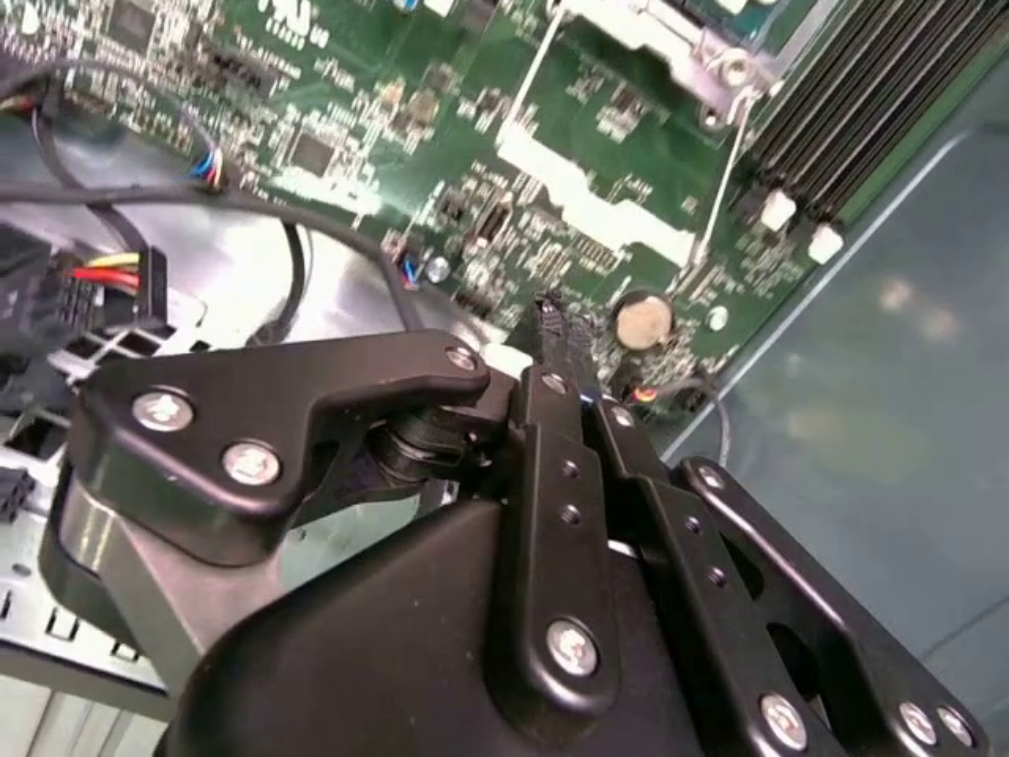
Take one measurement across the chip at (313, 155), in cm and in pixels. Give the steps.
Real size ≈ 1.2 cm
Edge pixels: (293, 145), (328, 163)
Size in pixels = √((328 - 293)² + (163 - 145)²) = 39 px
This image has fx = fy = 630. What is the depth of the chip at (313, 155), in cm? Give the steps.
Depth = focal length × real size / size in pixels = 630 × 1.2 / 39 = 19.4 cm
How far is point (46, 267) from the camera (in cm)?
15.1
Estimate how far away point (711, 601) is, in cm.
8.2
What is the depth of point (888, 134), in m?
0.191
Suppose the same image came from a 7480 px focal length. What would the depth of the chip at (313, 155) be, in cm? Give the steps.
Depth = focal length × real size / size in pixels = 7480 × 1.2 / 39 = 230.2 cm
